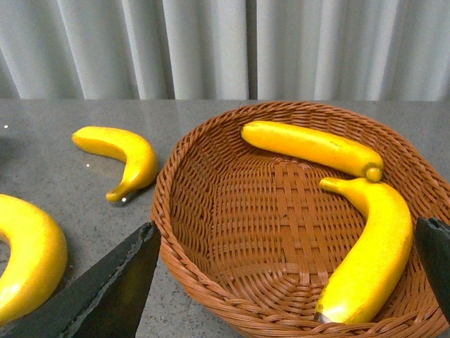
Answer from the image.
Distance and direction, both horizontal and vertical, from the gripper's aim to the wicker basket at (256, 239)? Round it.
Roughly 0cm to the left and 14cm down.

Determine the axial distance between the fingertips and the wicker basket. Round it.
14cm along the approach axis.

